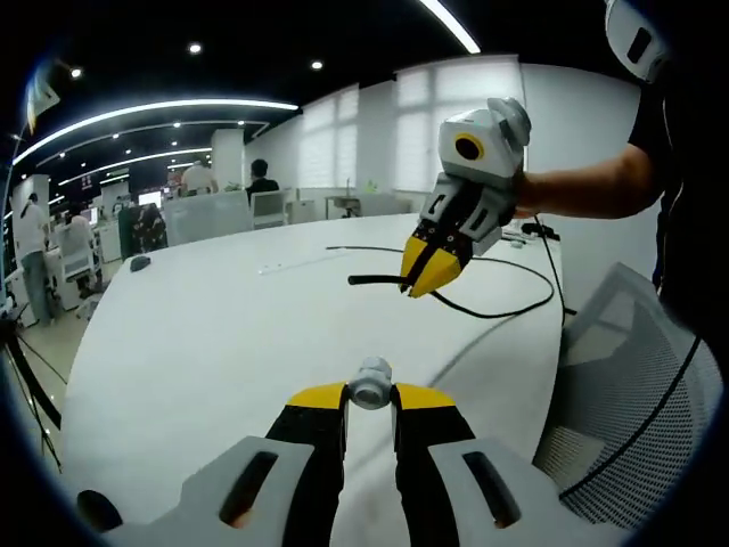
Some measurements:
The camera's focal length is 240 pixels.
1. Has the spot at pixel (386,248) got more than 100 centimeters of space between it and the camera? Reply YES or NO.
NO.
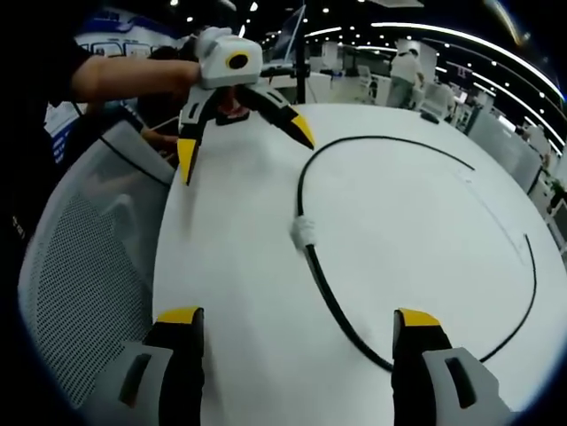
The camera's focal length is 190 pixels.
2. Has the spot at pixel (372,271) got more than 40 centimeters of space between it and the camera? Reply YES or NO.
NO.
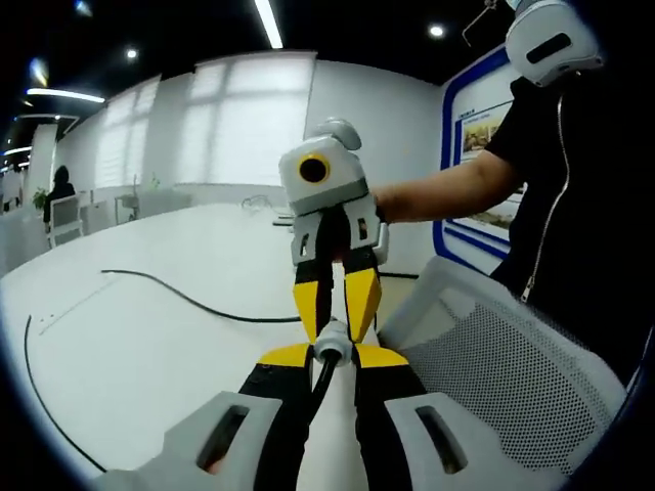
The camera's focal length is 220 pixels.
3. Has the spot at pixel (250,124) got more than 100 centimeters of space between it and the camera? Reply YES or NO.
YES.
